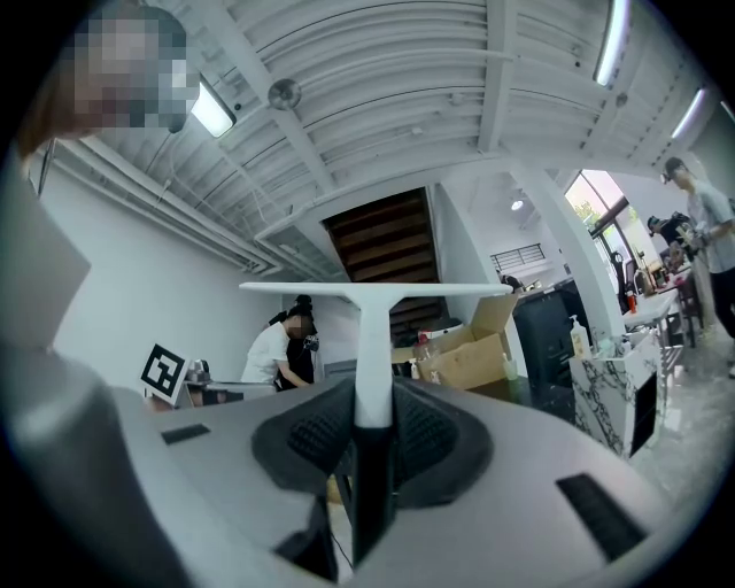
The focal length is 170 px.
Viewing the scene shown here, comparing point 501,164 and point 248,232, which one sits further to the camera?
point 248,232

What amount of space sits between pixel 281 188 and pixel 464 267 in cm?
212.6

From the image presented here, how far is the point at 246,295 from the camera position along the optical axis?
2.15 meters

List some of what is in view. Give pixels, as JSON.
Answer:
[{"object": "blade", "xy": [380, 289]}, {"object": "handle", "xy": [371, 356]}]

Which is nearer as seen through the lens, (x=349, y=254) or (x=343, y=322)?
(x=349, y=254)

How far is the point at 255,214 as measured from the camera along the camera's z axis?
1779mm

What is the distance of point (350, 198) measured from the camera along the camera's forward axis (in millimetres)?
1636

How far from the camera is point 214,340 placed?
1.52 m

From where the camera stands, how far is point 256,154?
115.2cm

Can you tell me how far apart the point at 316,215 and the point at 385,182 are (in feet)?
2.66

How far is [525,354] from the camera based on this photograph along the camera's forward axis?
112.4 centimetres

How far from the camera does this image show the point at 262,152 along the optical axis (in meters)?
1.16

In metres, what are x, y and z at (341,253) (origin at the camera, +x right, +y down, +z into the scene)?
(-0.410, -0.527, 2.281)

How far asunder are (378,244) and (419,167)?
1.10 meters

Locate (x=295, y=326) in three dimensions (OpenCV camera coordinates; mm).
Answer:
(-702, 318, 1500)

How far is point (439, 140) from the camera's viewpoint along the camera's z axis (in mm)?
1365

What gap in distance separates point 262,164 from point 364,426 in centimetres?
204.2

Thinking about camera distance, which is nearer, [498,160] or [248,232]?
[498,160]
